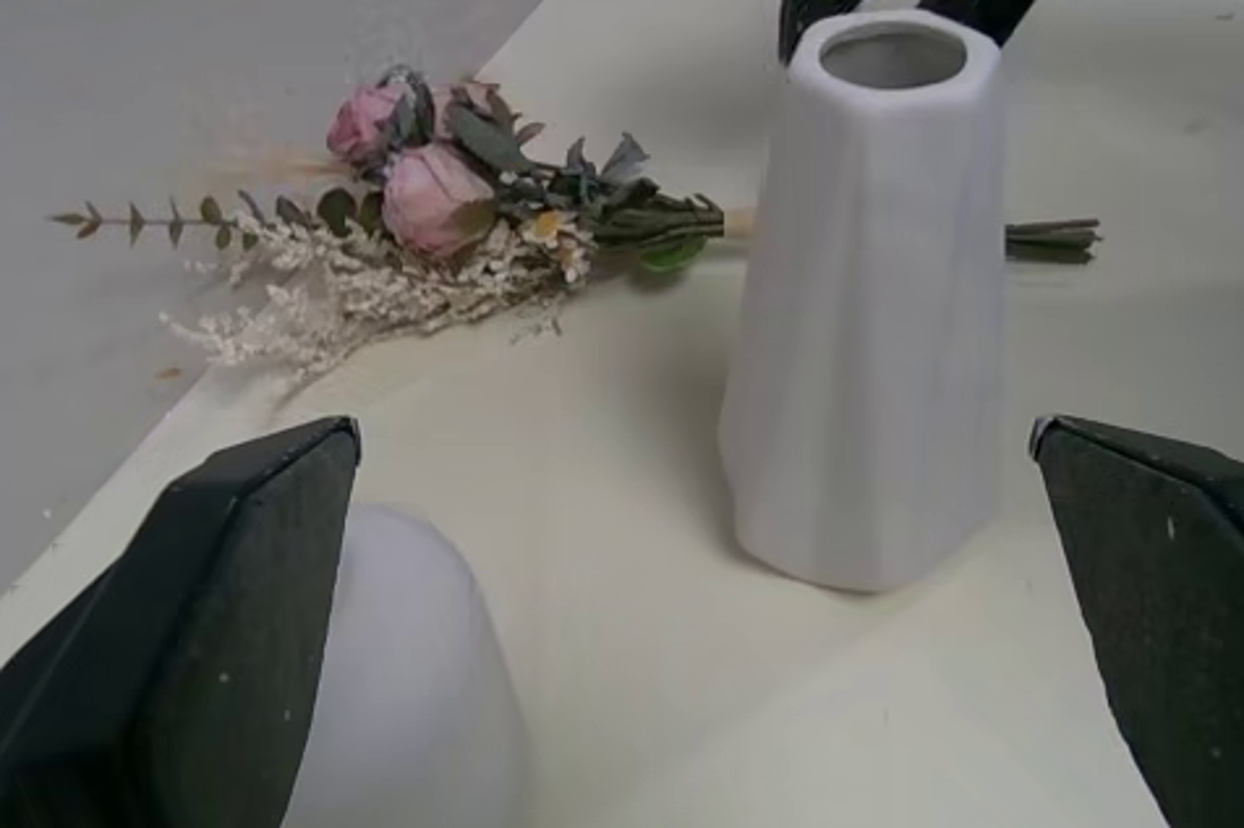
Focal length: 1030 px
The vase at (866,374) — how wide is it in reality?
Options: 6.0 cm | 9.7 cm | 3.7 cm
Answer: 6.0 cm
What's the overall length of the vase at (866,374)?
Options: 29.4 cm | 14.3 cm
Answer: 14.3 cm
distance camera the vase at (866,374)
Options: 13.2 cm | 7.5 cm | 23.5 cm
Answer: 23.5 cm
